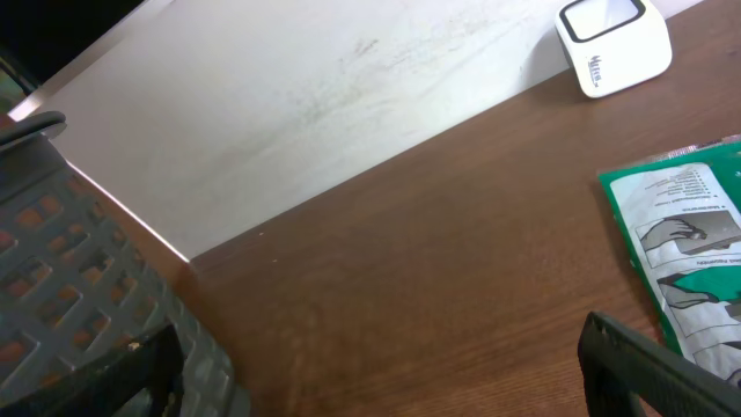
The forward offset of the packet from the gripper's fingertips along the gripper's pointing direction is 17.1cm.
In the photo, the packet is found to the right of the gripper.
